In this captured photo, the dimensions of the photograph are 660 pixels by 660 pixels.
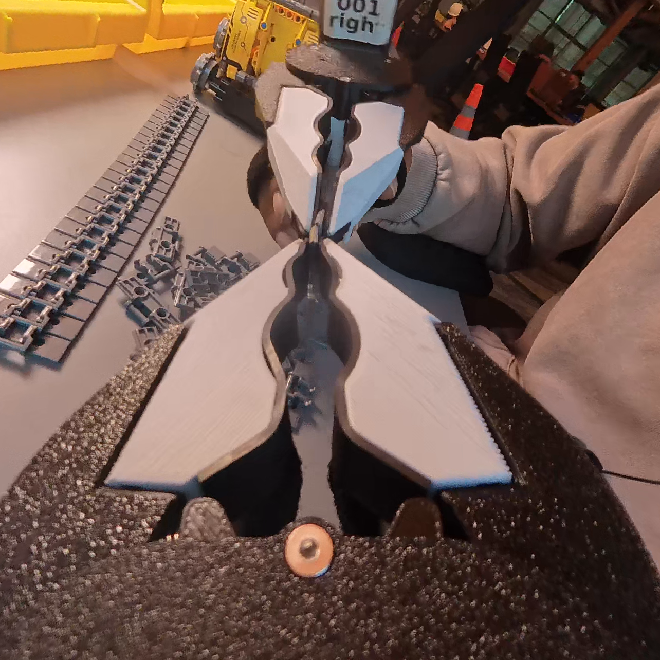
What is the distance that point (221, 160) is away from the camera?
0.34 meters

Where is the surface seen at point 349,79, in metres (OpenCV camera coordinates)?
(0.010, -0.133, 0.206)

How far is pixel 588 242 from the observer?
372mm

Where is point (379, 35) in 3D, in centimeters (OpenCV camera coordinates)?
(2.9, -17.3, 22.5)

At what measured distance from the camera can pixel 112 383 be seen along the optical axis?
0.08 metres

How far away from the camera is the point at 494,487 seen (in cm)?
6.7

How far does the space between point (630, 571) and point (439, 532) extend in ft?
0.08

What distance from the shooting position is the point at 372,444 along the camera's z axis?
0.07 meters

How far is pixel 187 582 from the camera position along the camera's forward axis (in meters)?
0.05

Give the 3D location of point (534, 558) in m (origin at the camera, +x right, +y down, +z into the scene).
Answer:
(0.027, 0.030, 0.059)

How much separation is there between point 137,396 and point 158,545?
0.03 metres

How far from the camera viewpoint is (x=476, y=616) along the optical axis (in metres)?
0.05

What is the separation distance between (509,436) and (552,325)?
284mm

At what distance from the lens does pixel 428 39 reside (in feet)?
12.76

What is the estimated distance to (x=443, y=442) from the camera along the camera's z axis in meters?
0.07
